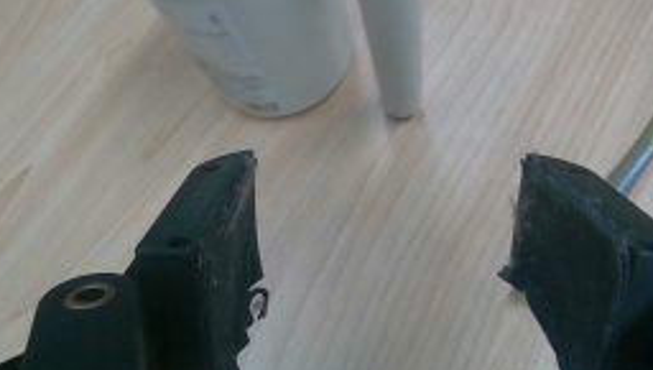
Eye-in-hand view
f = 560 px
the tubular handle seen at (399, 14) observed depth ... 0.179 m
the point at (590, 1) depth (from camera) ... 0.251 m
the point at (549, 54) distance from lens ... 0.244 m
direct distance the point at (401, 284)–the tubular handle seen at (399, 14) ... 0.102 m
